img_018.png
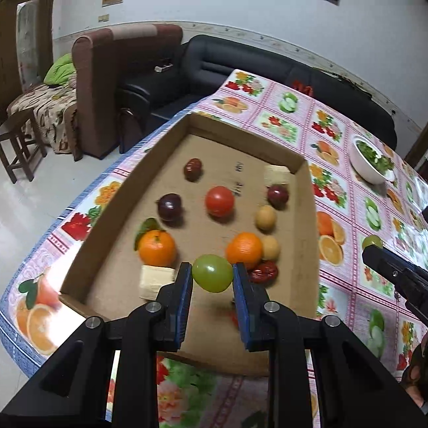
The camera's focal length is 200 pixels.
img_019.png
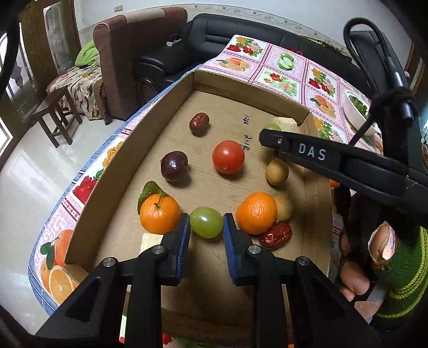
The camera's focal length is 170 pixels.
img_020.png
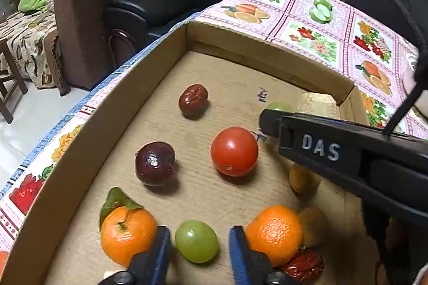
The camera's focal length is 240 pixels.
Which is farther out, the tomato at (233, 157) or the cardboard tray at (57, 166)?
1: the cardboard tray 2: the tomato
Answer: 2
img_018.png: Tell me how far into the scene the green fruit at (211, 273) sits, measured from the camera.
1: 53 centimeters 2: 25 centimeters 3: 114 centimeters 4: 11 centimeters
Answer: 4
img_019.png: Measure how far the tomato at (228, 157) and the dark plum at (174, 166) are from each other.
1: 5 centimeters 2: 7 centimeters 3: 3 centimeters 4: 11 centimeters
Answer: 1
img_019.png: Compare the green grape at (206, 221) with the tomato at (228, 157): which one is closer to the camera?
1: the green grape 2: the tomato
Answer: 1
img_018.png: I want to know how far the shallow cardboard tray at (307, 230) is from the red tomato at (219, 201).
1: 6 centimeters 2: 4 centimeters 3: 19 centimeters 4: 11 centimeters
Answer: 4
